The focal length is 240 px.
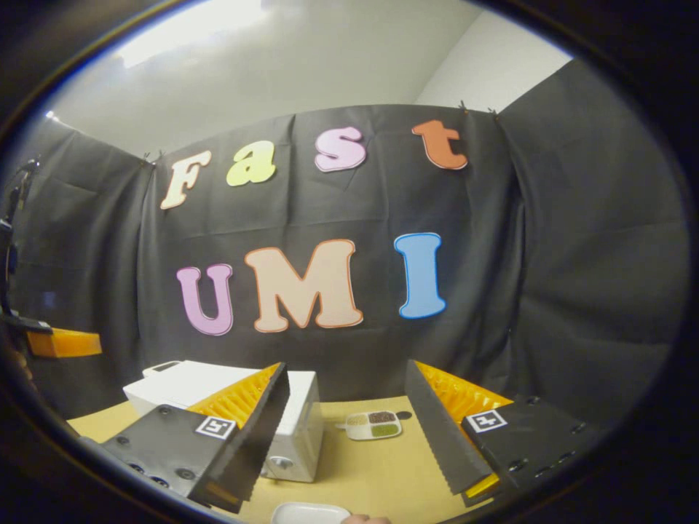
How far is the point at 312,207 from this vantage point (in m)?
0.764

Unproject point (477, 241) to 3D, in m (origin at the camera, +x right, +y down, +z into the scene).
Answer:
(0.447, -0.084, 0.730)

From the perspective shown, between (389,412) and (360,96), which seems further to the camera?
(360,96)

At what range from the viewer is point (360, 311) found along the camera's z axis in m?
0.729

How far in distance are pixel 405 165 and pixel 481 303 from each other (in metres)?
0.620

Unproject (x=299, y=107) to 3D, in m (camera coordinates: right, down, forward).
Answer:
(-0.480, -1.746, 1.805)

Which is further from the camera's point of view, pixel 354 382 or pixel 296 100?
pixel 296 100

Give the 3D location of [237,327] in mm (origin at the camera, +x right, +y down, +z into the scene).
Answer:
(-400, 262, 735)

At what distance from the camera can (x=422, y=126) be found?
774 millimetres

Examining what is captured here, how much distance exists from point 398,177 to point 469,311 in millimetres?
577

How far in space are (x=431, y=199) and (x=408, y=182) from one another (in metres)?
0.106

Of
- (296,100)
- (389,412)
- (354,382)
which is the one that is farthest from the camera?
(296,100)

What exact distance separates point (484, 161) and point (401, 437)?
110.8 cm

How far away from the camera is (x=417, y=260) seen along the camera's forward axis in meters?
0.739

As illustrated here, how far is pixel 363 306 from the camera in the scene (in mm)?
730

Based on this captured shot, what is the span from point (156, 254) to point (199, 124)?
1.774m

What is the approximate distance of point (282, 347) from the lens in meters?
0.724

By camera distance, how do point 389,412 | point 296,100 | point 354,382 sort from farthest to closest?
point 296,100 → point 354,382 → point 389,412

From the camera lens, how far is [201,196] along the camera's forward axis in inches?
30.73

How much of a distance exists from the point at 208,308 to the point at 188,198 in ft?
1.729

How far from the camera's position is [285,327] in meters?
0.730

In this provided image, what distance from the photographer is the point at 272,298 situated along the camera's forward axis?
0.740 m
